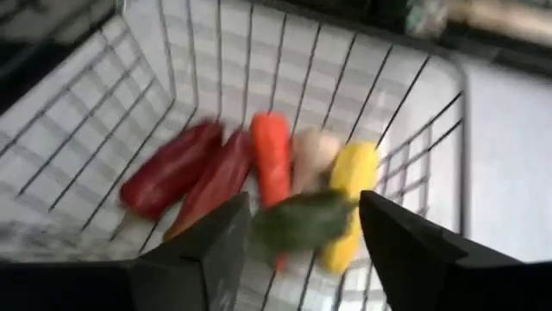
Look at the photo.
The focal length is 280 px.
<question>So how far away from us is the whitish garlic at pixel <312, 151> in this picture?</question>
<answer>0.262m</answer>
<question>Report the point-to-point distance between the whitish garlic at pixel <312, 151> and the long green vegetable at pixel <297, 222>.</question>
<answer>0.094m</answer>
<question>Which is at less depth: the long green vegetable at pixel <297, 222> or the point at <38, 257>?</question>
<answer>The long green vegetable at pixel <297, 222></answer>
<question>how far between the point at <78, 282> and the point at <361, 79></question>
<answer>0.424m</answer>
